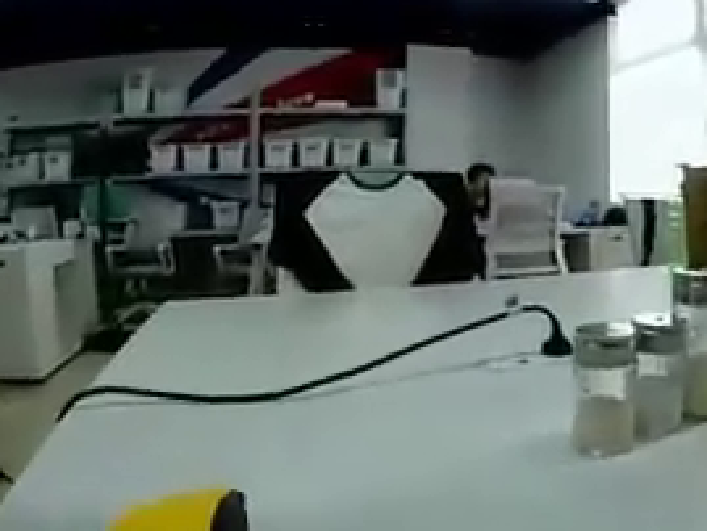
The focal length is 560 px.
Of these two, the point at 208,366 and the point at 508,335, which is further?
the point at 508,335

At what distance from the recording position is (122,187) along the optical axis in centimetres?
503.8

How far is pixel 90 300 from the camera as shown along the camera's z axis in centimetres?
383.1

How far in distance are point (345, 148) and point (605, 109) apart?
2474mm

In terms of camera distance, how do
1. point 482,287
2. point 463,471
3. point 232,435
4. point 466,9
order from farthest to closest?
point 466,9, point 482,287, point 232,435, point 463,471

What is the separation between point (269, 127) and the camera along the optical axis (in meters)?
5.281

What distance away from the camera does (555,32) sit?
492.6 centimetres

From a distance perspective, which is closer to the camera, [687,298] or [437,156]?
[687,298]

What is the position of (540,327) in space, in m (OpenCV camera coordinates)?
(0.263, 0.089, 0.748)

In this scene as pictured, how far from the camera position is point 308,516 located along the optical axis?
0.314 m

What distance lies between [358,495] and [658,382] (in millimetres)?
233

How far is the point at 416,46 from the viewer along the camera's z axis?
5.428 m

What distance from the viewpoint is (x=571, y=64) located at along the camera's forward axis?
467.9 cm

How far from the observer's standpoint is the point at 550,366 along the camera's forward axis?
568 millimetres

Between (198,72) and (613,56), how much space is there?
401.2cm

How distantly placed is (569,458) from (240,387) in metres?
0.346

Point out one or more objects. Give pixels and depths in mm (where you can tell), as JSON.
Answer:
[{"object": "black cable", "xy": [319, 377]}, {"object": "big white counter", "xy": [474, 519], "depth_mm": 293}]

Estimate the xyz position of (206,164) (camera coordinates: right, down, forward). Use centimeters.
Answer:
(-148.3, -94.2, 521.7)
